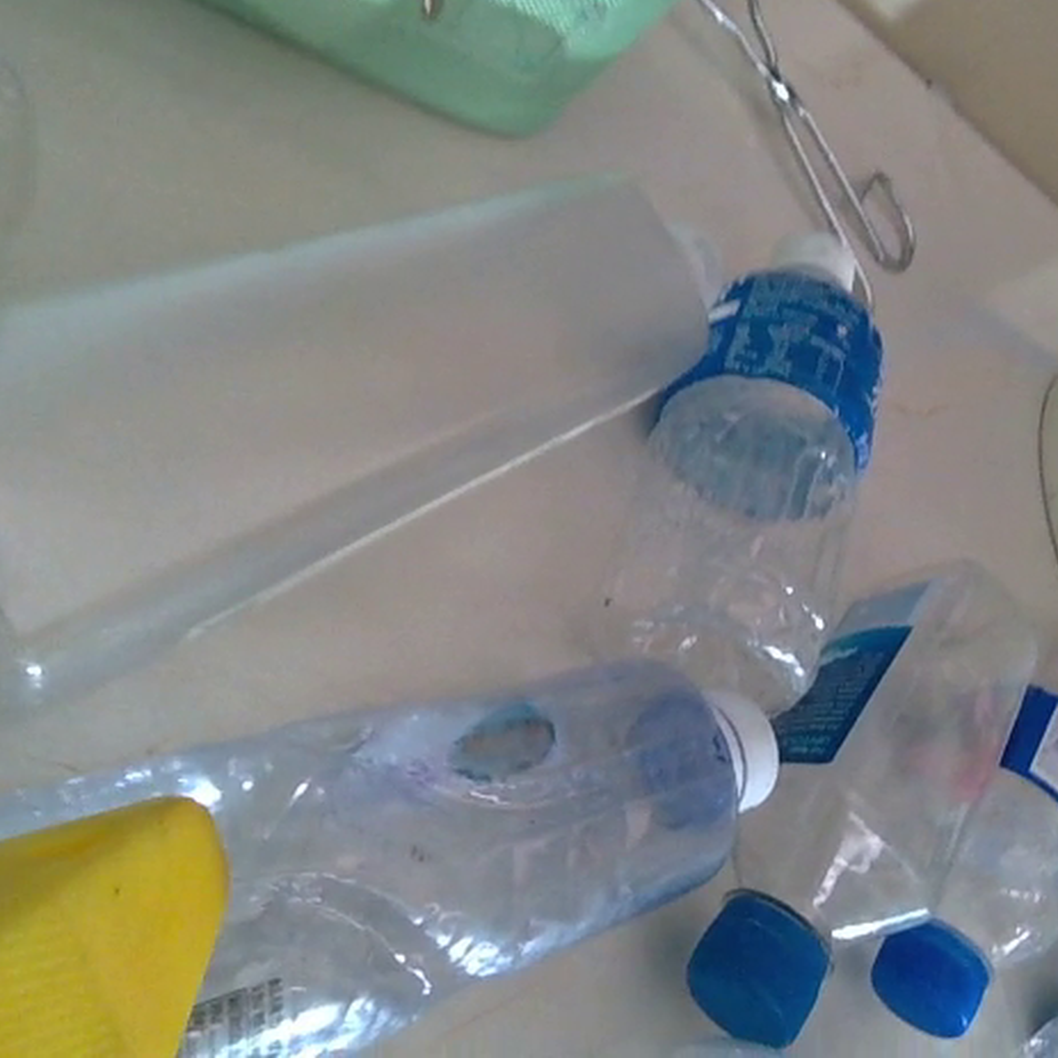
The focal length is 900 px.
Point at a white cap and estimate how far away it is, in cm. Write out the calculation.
Position in the image: (741, 720)
Edge pixels: (733, 692), (764, 798)
Size in pixels = √((764 - 733)² + (798 - 692)²) = 110 px
True size ≈ 2.6 cm
Distance = focal length × true size / size in pixels = 900 × 2.6 / 110 = 21.3 cm
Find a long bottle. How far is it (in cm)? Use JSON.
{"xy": [417, 908], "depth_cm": 14.9}
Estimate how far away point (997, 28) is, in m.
0.523
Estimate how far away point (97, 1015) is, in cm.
7.5
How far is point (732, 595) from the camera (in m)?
0.213
